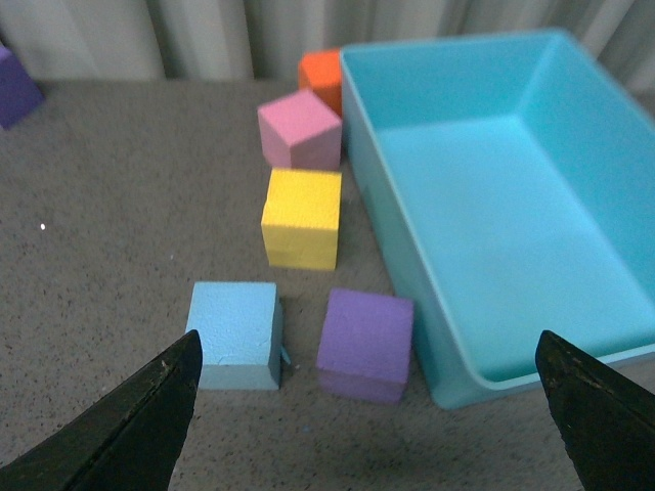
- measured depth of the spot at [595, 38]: 50 centimetres
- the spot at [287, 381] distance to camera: 30 centimetres
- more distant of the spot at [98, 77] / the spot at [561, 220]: the spot at [98, 77]
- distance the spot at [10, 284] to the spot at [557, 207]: 51 centimetres
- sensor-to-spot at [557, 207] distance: 41 centimetres
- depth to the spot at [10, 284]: 34 centimetres
